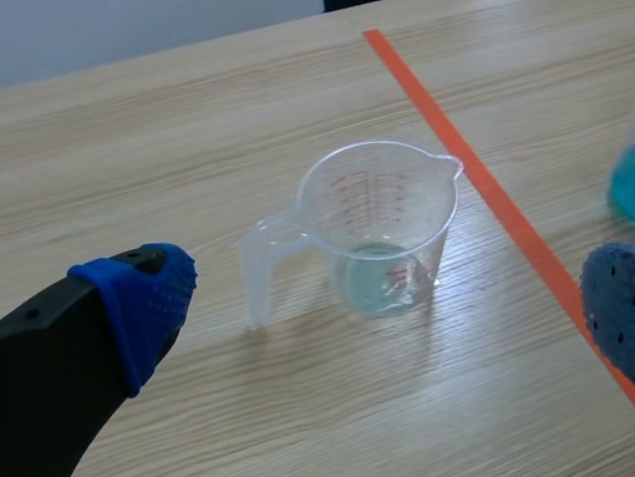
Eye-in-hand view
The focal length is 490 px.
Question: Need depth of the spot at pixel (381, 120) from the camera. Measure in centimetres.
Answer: Seen from the camera, the spot at pixel (381, 120) lies at a depth of 46.0 cm.

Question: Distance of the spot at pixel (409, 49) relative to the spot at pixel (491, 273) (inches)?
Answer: Measured in 3D, the distance from the spot at pixel (491, 273) to the spot at pixel (409, 49) is 11.8 in.

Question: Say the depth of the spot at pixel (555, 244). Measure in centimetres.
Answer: From the viewpoint of this photo, the spot at pixel (555, 244) is 34.9 cm away.

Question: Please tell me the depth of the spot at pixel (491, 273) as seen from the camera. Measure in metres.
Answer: From the viewpoint of this photo, the spot at pixel (491, 273) is 0.340 m away.

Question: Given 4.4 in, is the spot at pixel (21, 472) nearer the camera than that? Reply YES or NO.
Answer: YES

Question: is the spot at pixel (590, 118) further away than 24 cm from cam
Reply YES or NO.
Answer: YES

